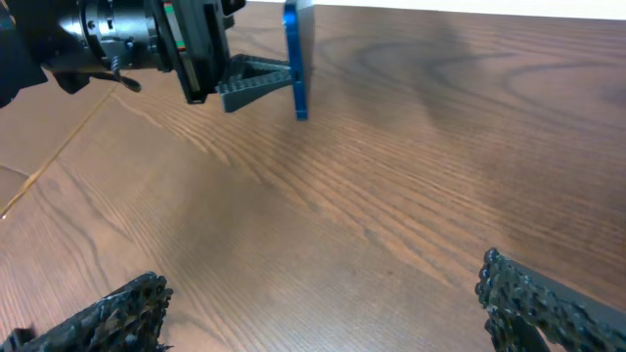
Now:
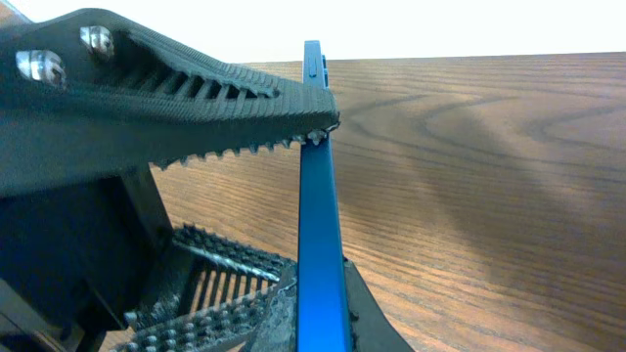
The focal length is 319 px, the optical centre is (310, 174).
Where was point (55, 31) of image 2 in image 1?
moved
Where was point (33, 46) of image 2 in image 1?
out of view
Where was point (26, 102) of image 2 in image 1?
moved
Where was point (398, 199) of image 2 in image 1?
[466, 145]
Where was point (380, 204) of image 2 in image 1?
[448, 147]
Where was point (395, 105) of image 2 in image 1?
[482, 60]
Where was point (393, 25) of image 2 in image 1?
out of view
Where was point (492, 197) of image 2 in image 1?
[558, 154]
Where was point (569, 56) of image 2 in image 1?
out of view
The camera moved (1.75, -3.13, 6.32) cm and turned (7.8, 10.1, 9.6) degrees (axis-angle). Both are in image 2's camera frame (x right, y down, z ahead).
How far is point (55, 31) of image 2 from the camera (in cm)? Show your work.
Match in image 1: it moved, so can't triangulate
Depth by eye ≈ 6.8 cm
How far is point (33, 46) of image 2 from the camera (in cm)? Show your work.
Match in image 1: out of view, so can't triangulate
Depth by eye ≈ 6.4 cm
